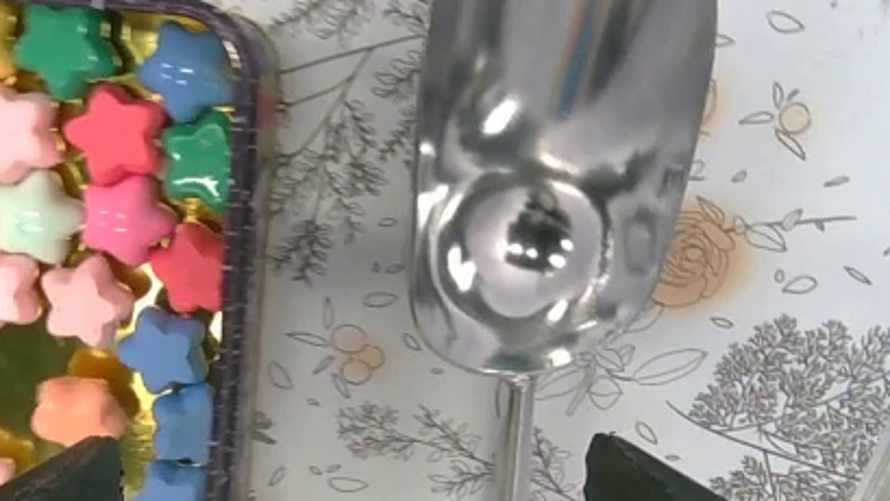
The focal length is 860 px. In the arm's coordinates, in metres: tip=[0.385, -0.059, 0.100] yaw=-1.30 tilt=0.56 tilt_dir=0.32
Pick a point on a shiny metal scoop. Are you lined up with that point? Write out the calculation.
Shiny metal scoop: pixel (571, 27)
Going straight down, the gripper lands at: (368, 317)
Gap right in the picture ≈ 0.039 m
Gap up in the picture ≈ 0.073 m
Picture right, in the arm's axes = (cos(yaw), sin(yaw)) = (cos(-1.30), sin(-1.30)) = (0.267, -0.964)
Picture up, in the arm's axes = (-sin(yaw), cos(yaw)) = (0.964, 0.267)
Move = gap right * picture right + gap up * picture up = 0.039 * (0.267, -0.964) + 0.073 * (0.964, 0.267) = (0.081, -0.018) m
New position = tip + move = (0.385, -0.059) + (0.081, -0.018) = (0.466, -0.077) m
Distance to move = sqrt(0.081^2 + (-0.018)^2) = 0.083 m
Lined up (within 0.02 m)? 0.083 >= 0.02, so no
